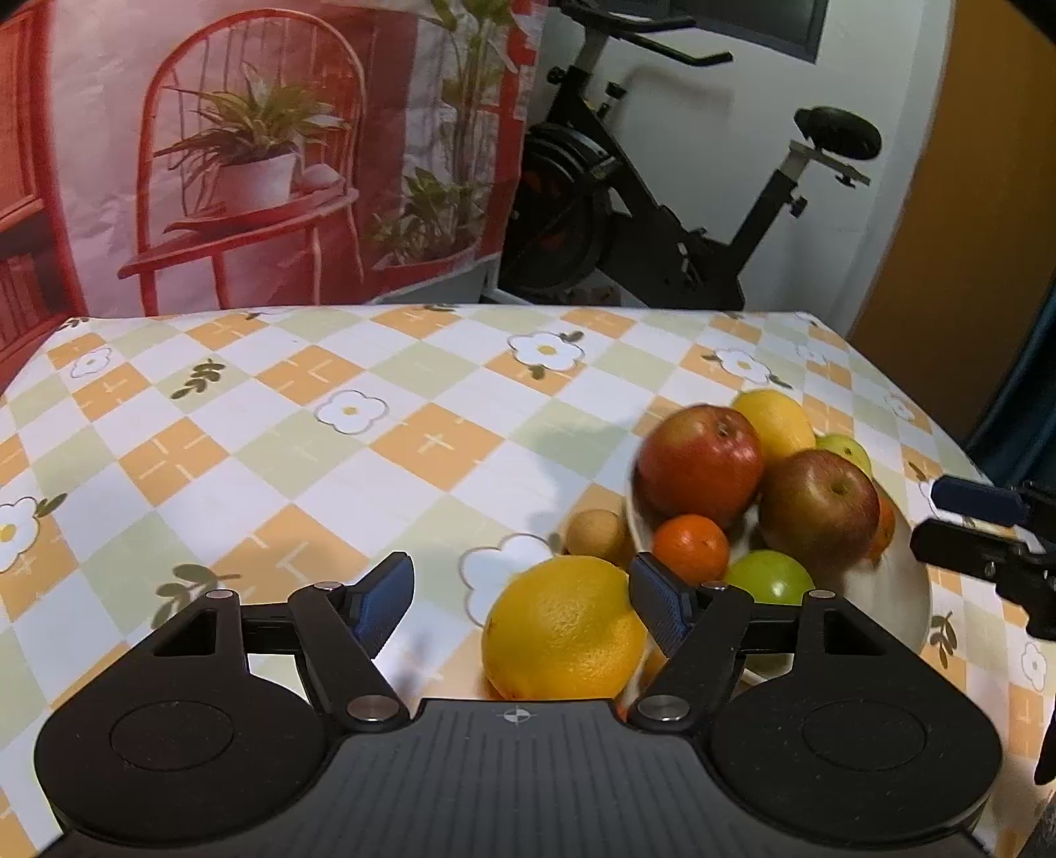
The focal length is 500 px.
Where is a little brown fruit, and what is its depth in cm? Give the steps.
Location: (598, 535)
Endpoints: (566, 526), (633, 543)
Size in the image = sqrt((633 - 566)^2 + (543 - 526)^2) = 69 px
True size ≈ 3.1 cm
Distance from the camera = focal length * true size / size in the image = 500 * 3.1 / 69 = 22.5 cm
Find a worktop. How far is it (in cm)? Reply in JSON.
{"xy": [278, 423], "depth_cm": 26.2}
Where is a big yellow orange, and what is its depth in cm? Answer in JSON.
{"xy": [565, 627], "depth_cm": 14.1}
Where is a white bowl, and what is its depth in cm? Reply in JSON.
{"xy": [905, 594], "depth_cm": 20.4}
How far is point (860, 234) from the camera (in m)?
1.002
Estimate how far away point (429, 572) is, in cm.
20.8
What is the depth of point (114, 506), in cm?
19.5
